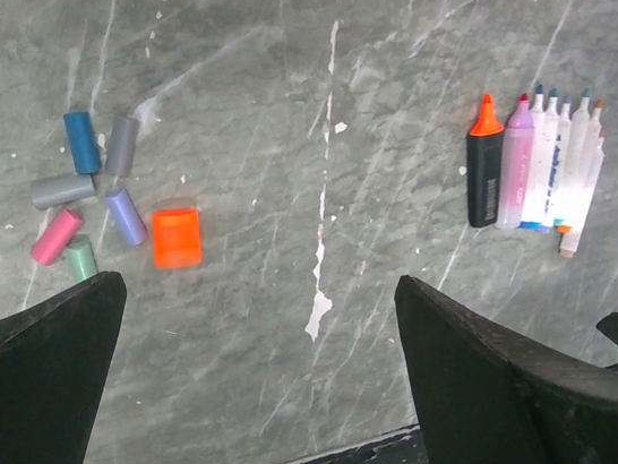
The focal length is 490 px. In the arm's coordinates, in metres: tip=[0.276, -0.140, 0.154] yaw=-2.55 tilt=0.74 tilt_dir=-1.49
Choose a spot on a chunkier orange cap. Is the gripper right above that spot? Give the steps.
Chunkier orange cap: pixel (176, 224)
Going straight down, the gripper lands at: (165, 193)
Offset right in the image ≈ 0.003 m
Offset up in the image ≈ -0.015 m
Image right, in the arm's axes = (cos(yaw), sin(yaw)) = (cos(-2.55), sin(-2.55)) = (-0.830, -0.558)
Image up, in the arm's axes = (-sin(yaw), cos(yaw)) = (0.558, -0.830)
Move = offset right × image right + offset up × image up = 0.003 × (-0.830, -0.558) + (-0.015) × (0.558, -0.830) = (-0.011, 0.011) m
Target = tip + move = (0.276, -0.140) + (-0.011, 0.011) = (0.265, -0.129) m
Length of the move = √((-0.011)² + 0.011²) = 0.016 m
Lined up (within 0.02 m)? 0.016 < 0.02, so yes
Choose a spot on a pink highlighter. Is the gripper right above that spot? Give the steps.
Pink highlighter: pixel (518, 134)
Going straight down, the gripper lands at: (165, 193)
Offset right in the image ≈ 0.257 m
Offset up in the image ≈ 0.030 m
Image right, in the arm's axes = (cos(yaw), sin(yaw)) = (cos(-2.55), sin(-2.55)) = (-0.830, -0.558)
Image up, in the arm's axes = (-sin(yaw), cos(yaw)) = (0.558, -0.830)
Move = offset right × image right + offset up × image up = 0.257 × (-0.830, -0.558) + 0.030 × (0.558, -0.830) = (-0.197, -0.168) m
Target = tip + move = (0.276, -0.140) + (-0.197, -0.168) = (0.079, -0.308) m
Length of the move = √((-0.197)² + (-0.168)²) = 0.259 m
Lined up (within 0.02 m)? 0.259 ≥ 0.02, so no
